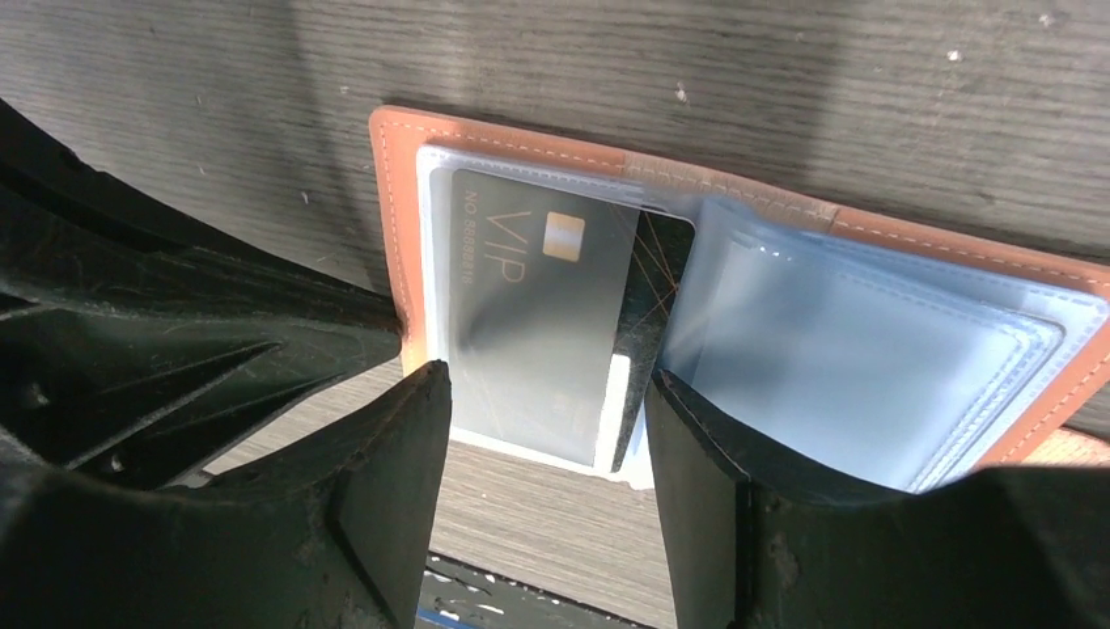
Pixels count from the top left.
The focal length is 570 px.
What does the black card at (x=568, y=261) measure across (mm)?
Approx. 55mm.
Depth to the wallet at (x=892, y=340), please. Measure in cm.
Approx. 12.0cm.
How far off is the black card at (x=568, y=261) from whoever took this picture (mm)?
Approx. 132mm.
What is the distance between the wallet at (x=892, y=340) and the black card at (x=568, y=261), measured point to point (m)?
Approx. 0.072m.
